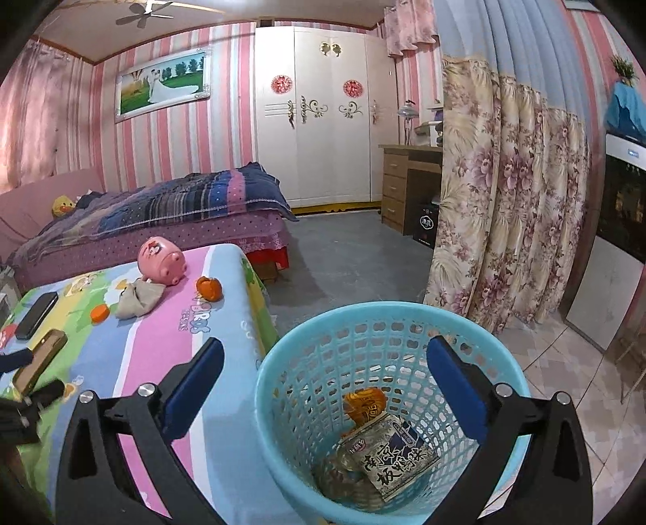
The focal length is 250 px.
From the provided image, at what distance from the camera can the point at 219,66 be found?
207.1 centimetres

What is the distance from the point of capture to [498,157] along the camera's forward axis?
0.49 m

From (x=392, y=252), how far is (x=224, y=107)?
252.1cm

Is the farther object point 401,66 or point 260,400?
point 401,66

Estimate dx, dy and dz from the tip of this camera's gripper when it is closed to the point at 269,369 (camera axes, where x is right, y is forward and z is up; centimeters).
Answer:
(-5.0, 7.8, -5.7)

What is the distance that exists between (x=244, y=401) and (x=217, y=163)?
3028 mm

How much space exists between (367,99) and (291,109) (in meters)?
0.84

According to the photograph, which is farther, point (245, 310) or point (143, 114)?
point (143, 114)

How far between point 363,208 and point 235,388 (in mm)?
2695

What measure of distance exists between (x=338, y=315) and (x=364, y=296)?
37.84 inches

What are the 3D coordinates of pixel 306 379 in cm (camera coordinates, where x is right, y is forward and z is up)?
(-1.9, 26.1, -12.8)

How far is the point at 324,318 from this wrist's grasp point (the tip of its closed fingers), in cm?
14.4

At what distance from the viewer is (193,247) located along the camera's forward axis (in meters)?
1.06

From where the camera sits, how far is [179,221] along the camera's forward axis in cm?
99.2

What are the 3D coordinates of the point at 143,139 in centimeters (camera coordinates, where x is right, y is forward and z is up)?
(-220.9, 215.2, 153.7)

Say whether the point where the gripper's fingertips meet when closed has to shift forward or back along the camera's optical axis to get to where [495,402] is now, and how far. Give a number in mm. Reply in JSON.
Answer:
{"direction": "back", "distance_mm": 72}

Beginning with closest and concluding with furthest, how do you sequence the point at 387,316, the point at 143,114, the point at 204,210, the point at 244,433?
the point at 244,433, the point at 387,316, the point at 204,210, the point at 143,114

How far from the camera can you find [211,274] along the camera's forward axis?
1.291ft

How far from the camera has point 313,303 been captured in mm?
1172

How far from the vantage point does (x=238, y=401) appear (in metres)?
0.19

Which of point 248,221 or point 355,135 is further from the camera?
point 355,135

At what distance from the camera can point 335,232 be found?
2.08 meters

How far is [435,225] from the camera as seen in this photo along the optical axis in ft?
5.45

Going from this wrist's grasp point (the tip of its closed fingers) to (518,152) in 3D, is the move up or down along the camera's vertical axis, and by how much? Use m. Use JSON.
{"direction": "up", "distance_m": 0.349}

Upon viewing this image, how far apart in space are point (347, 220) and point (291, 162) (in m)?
0.81

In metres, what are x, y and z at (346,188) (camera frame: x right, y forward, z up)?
(0.242, 2.598, 0.825)

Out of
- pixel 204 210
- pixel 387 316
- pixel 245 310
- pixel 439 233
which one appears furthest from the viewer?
pixel 204 210
